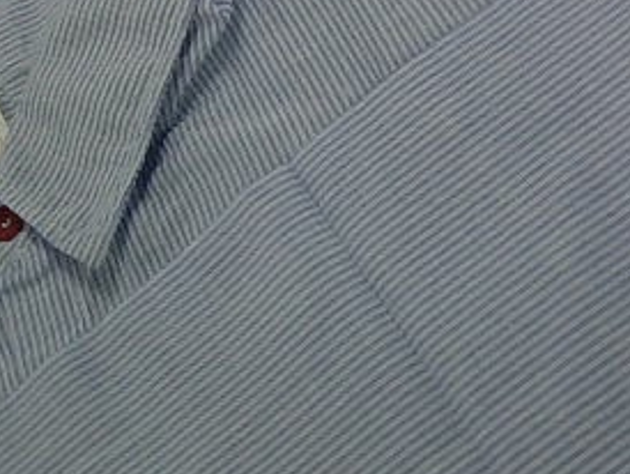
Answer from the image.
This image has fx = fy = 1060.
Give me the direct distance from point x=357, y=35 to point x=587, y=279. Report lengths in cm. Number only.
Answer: 9.6
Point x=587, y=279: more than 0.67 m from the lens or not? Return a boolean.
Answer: false
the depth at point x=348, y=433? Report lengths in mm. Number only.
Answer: 281
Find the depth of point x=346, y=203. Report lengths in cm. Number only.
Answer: 29.7
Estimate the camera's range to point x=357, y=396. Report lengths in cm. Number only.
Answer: 28.3
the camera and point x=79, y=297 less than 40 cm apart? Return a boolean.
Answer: true
